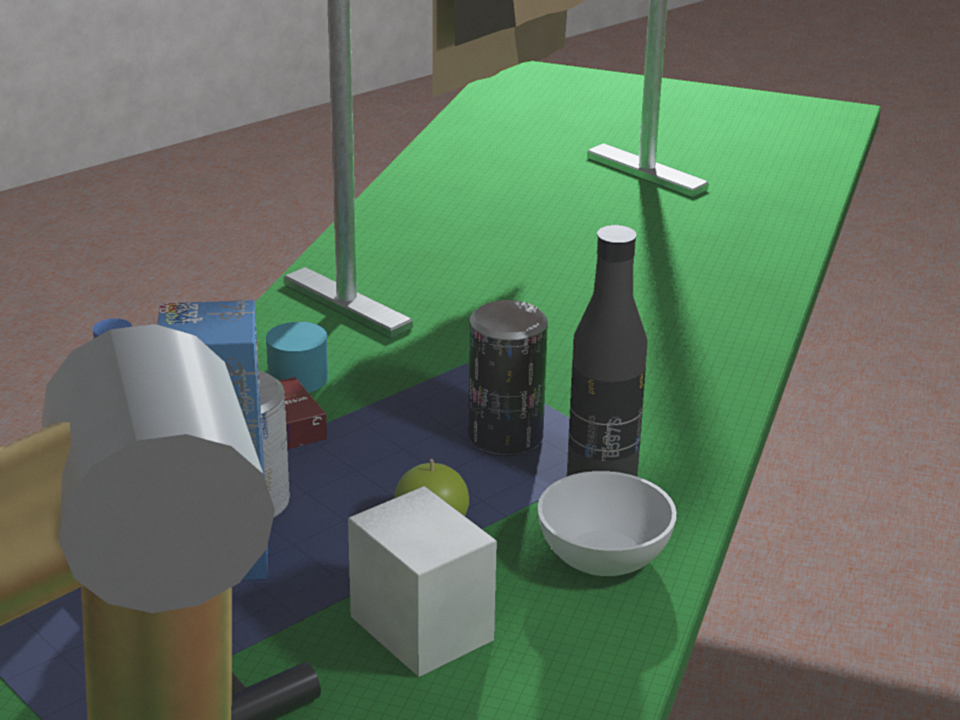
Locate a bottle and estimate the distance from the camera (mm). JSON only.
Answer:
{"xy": [608, 365], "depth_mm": 1340}

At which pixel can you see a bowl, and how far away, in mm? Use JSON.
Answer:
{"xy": [606, 521], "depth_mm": 1363}

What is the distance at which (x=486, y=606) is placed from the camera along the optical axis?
122.5cm

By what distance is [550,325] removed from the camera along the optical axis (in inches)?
65.73

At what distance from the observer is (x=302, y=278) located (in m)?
1.723

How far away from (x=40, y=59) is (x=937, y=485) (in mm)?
2207

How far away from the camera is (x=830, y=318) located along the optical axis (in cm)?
343.0

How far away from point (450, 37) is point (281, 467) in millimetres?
538

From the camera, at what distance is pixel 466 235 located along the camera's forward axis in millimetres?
1845

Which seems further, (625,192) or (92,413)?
(625,192)

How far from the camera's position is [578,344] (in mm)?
1350

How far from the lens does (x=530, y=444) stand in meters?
1.459

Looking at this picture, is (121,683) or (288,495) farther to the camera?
(288,495)

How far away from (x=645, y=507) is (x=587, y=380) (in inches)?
4.40

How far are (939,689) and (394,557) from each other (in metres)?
1.496

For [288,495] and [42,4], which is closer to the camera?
[288,495]

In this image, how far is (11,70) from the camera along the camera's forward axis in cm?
380.7

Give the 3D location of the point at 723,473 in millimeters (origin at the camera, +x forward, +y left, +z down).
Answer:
(1445, -208, 97)

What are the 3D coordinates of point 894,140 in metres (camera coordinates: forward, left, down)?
(4.259, -1.044, -0.553)
